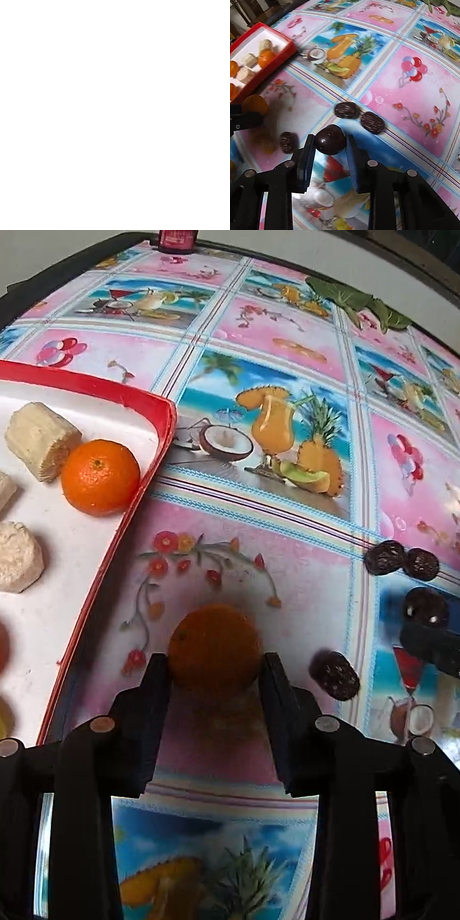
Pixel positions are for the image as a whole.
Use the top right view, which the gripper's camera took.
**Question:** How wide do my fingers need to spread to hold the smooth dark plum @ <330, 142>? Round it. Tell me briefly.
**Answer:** Maybe 1 inch.

